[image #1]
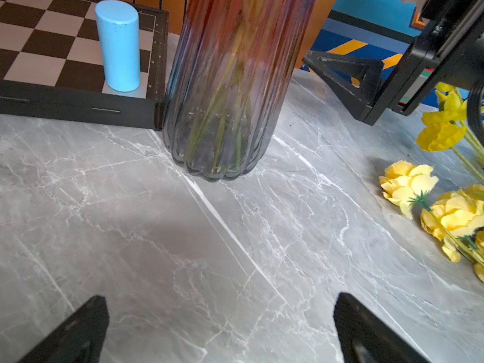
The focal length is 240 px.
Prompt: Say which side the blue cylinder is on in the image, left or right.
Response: left

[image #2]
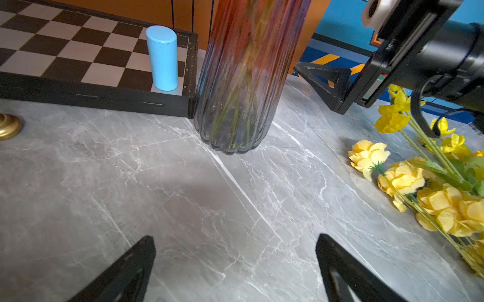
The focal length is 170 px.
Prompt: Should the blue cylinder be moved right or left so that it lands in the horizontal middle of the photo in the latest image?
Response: right

